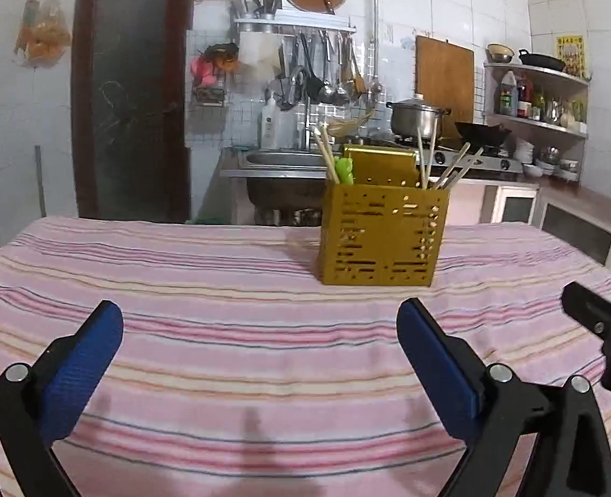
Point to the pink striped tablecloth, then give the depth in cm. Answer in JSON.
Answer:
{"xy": [236, 352], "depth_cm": 28.7}

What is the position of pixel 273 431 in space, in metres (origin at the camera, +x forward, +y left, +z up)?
(0.213, 0.019, -0.131)

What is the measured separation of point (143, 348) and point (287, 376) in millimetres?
129

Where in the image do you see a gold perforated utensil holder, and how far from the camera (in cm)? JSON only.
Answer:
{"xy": [382, 235], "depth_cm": 40.1}

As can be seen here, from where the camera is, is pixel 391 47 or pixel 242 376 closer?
pixel 242 376

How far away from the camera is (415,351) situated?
101mm

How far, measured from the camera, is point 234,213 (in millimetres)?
1314

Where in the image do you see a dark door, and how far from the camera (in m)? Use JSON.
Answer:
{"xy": [133, 81], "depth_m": 1.347}

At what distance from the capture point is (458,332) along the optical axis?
329 mm

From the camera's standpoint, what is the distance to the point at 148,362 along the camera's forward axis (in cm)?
25.3

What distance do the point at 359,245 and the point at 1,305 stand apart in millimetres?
427

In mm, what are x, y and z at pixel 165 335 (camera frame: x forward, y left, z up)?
(289, 129, -85)

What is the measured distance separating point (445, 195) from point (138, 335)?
377mm

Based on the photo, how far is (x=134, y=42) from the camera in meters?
1.264

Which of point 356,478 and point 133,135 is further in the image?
point 133,135

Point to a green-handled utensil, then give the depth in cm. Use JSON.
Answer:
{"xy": [346, 169], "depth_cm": 36.5}

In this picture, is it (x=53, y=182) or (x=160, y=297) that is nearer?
(x=160, y=297)

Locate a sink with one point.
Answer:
[285, 160]

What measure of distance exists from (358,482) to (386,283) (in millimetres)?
280

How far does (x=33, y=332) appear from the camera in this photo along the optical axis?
0.779 ft

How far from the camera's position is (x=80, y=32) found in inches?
45.14

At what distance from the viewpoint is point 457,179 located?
384 mm
